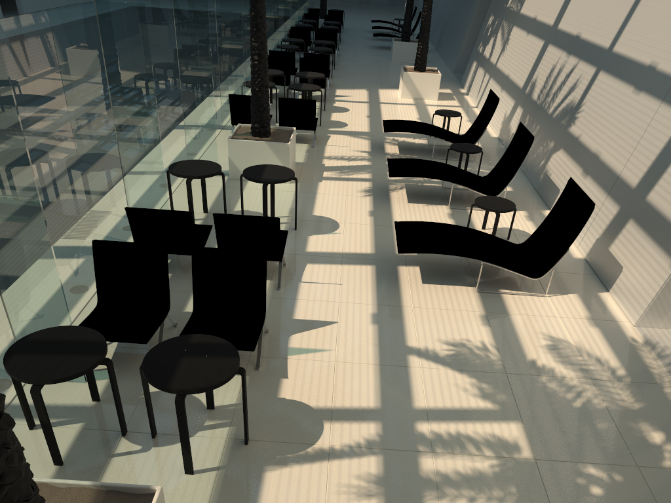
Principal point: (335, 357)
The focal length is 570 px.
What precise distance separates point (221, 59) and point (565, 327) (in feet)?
28.8

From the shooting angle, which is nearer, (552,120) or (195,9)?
(195,9)

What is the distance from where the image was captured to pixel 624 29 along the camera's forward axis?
26.9 ft

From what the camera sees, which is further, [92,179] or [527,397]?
[92,179]

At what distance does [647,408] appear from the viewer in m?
5.16

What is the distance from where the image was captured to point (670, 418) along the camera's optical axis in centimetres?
506

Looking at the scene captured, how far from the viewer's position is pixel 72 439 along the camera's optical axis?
4451 mm

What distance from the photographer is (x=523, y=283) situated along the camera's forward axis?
23.0ft

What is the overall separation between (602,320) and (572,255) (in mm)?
1689

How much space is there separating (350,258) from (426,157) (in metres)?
4.85

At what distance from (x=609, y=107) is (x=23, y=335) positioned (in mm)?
7999

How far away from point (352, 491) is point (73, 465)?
6.83 feet

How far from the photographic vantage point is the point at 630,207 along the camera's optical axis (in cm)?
694

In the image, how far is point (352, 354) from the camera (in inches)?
220

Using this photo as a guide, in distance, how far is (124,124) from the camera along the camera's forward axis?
6462mm

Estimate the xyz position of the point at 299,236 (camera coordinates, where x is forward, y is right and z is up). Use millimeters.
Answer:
(7780, -486, 1657)

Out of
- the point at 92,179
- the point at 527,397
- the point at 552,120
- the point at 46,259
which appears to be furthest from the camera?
the point at 552,120

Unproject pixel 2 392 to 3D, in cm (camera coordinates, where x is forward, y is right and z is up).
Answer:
(462, -269, -28)

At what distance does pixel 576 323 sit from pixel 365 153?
20.7 ft

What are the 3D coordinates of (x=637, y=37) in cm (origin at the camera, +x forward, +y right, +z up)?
(777, 411, 437)

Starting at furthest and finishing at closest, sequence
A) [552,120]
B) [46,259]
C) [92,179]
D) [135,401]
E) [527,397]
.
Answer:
[552,120], [92,179], [527,397], [135,401], [46,259]

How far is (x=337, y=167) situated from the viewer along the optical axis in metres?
10.3
